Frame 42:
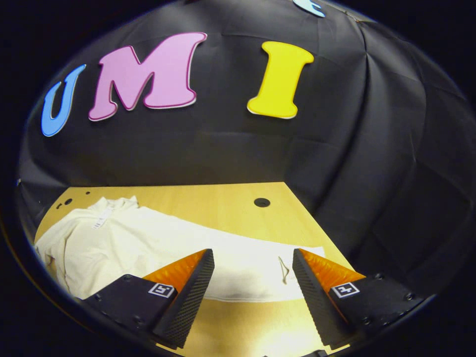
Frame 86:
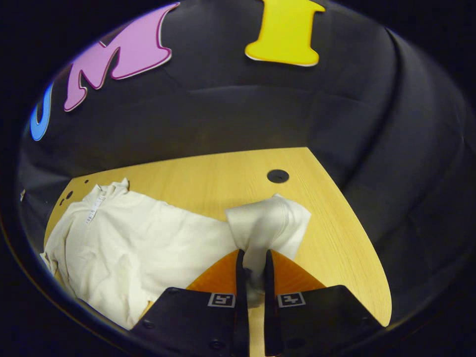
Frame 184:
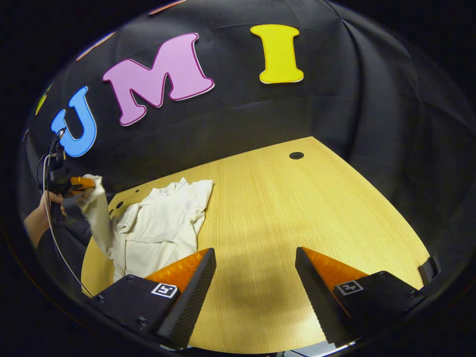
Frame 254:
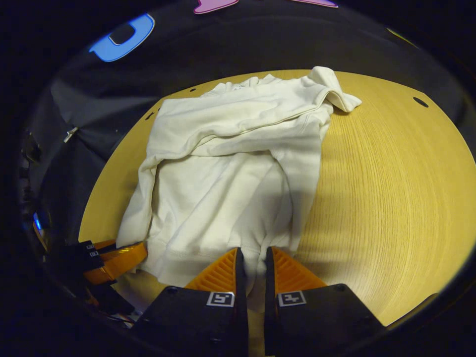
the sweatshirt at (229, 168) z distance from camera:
19.9 centimetres
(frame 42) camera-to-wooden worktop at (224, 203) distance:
49.3 centimetres
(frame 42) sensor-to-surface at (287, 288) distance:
22.0 centimetres
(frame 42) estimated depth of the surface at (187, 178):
57.4 centimetres
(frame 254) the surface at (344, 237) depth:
12.5 centimetres
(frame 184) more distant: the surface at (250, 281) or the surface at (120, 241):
the surface at (120, 241)
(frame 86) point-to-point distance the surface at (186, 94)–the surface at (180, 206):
29.2 centimetres
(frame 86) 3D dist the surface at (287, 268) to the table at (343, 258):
18.1 centimetres
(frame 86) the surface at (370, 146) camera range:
36.4 centimetres
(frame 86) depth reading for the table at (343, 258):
18.8 centimetres
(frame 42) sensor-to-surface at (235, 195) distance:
53.9 centimetres
